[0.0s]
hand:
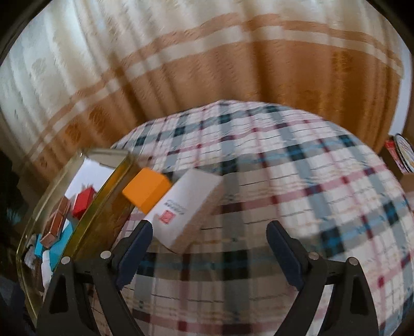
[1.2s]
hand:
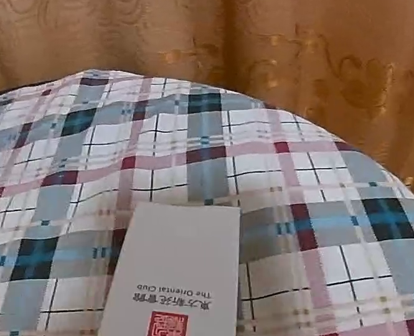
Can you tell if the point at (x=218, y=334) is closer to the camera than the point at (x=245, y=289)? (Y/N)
Y
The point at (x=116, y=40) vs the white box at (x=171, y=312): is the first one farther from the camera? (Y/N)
Y
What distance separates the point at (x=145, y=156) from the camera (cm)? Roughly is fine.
around 20 cm
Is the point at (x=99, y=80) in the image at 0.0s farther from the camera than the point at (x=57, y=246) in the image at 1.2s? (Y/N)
Y
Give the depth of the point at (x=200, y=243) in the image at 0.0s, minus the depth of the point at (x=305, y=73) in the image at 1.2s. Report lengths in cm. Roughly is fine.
-30 cm
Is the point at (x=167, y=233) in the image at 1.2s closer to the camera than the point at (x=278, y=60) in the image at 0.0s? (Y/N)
Y
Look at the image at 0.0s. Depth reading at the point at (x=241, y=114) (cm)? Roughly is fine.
around 24 cm
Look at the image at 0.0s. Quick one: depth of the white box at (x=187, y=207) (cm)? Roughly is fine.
around 13 cm
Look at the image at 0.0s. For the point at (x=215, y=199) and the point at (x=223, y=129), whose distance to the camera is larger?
the point at (x=223, y=129)
